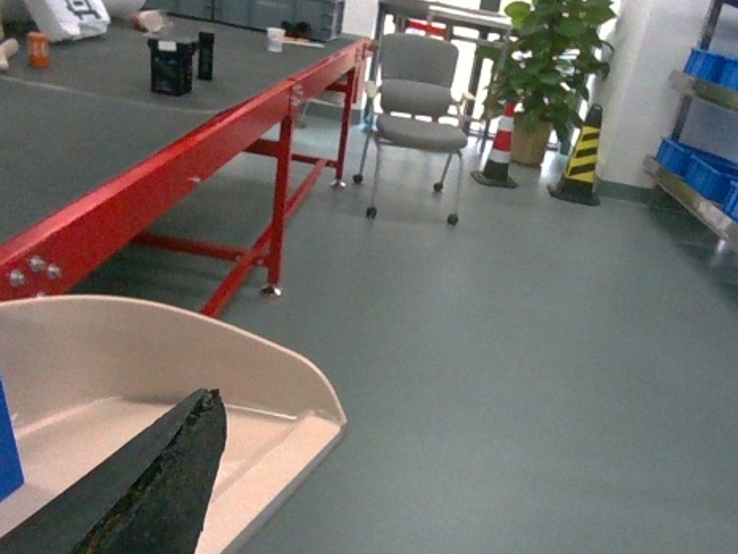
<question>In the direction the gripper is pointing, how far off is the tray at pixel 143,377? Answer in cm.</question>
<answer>18.0</answer>
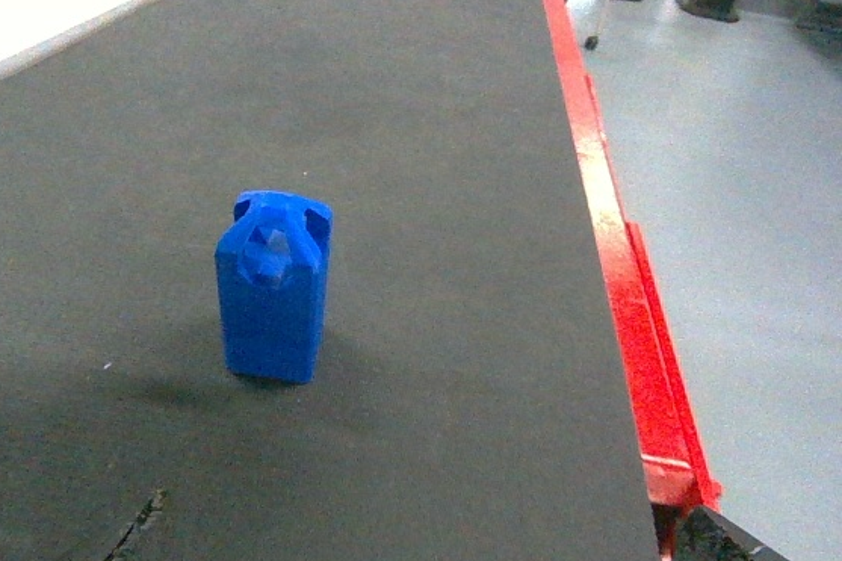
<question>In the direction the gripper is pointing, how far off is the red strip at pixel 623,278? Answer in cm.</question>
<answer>32.4</answer>
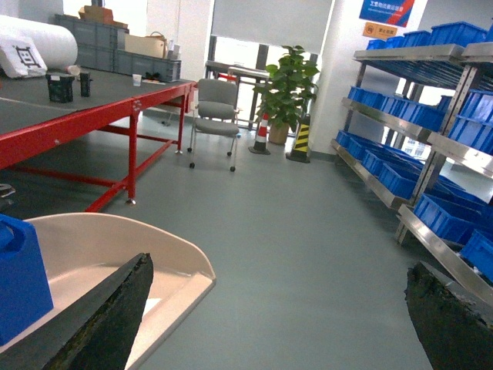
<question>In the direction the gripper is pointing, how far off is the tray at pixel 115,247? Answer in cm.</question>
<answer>17.6</answer>
